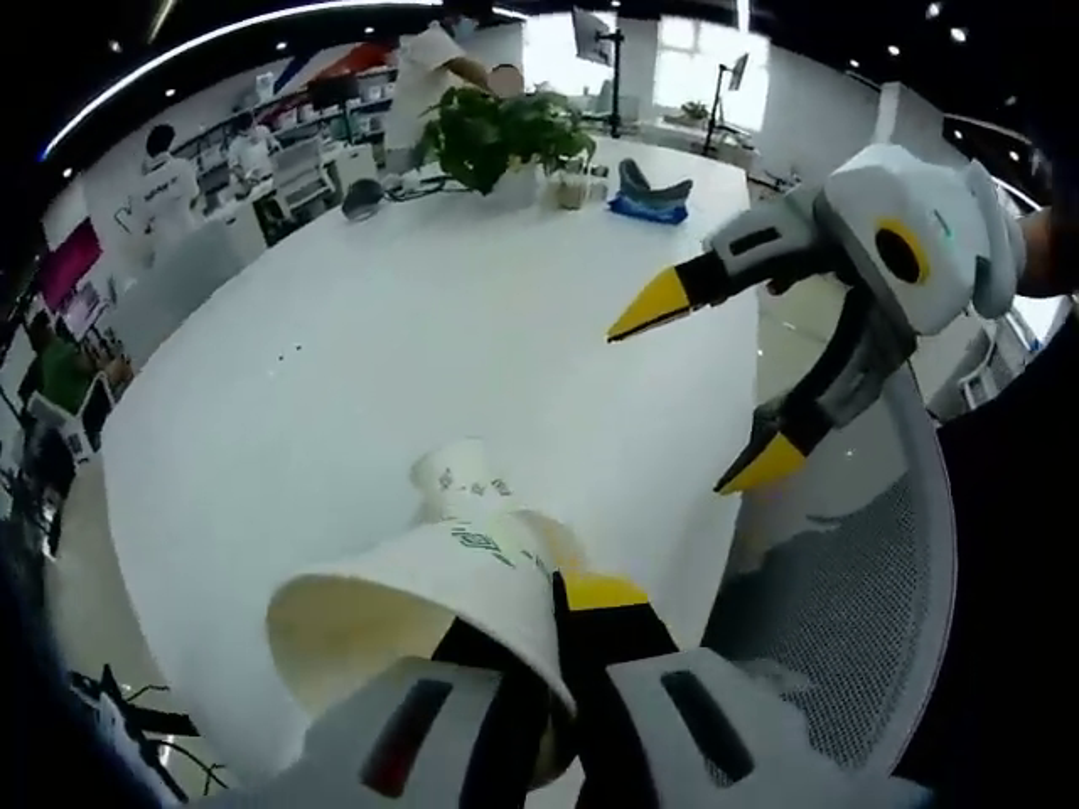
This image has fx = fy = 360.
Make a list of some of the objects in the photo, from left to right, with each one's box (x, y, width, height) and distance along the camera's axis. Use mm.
white chair: [271, 138, 63, 79], 1816 mm
green potted plant: [421, 88, 174, 109], 536 mm

